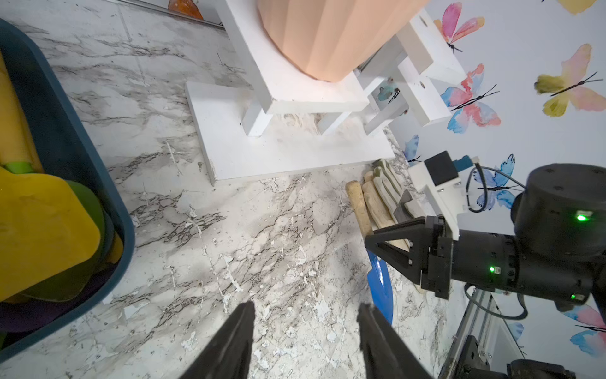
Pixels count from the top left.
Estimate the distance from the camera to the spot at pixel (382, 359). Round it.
3 inches

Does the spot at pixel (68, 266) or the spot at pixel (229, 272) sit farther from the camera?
The spot at pixel (229, 272)

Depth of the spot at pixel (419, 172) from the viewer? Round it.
9 inches

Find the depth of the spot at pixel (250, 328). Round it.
4 inches

